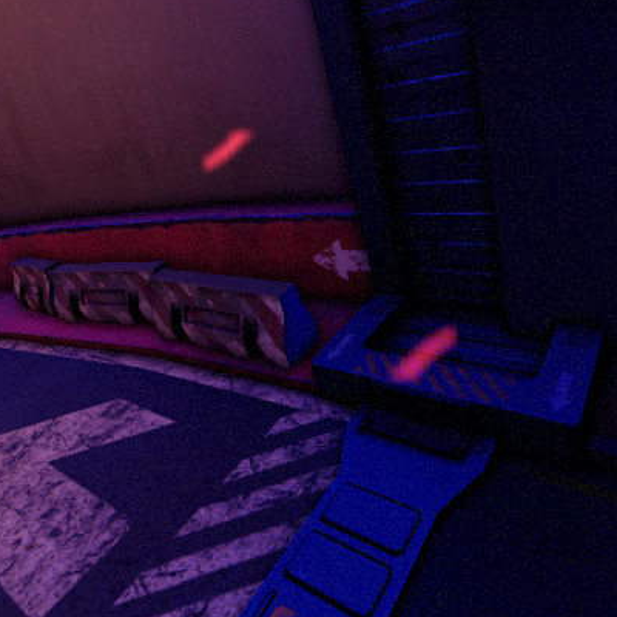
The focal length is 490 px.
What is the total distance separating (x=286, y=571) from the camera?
3.82 metres

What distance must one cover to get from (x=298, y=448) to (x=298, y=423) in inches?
13.0

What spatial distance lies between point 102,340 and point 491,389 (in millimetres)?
5769

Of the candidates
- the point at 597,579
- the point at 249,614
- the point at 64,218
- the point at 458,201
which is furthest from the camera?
the point at 64,218

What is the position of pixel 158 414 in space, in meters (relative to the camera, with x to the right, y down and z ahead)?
(-1.73, 1.16, 5.94)

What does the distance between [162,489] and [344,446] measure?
1765 millimetres

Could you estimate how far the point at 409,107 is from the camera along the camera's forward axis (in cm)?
482

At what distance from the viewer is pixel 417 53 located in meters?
4.48

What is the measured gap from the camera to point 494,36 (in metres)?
3.72

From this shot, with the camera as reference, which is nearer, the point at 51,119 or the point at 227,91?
the point at 227,91

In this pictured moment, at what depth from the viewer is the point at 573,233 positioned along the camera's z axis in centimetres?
426

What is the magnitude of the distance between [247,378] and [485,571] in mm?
3306

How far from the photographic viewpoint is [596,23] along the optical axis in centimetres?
331

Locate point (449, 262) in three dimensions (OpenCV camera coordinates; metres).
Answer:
(1.60, -0.55, 5.56)

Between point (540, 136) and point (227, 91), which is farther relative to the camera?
point (227, 91)

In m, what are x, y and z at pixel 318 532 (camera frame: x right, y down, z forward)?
(0.08, 1.65, 4.01)

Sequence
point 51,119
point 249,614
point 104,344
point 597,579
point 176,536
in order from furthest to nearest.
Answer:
point 51,119 → point 104,344 → point 176,536 → point 249,614 → point 597,579

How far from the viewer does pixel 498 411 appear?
4.09 m

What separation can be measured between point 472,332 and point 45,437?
5.07 m

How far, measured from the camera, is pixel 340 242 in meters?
6.33

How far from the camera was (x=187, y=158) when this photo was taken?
25.5 feet

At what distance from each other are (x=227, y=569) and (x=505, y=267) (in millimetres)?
3540

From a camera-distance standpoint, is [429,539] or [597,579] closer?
[597,579]
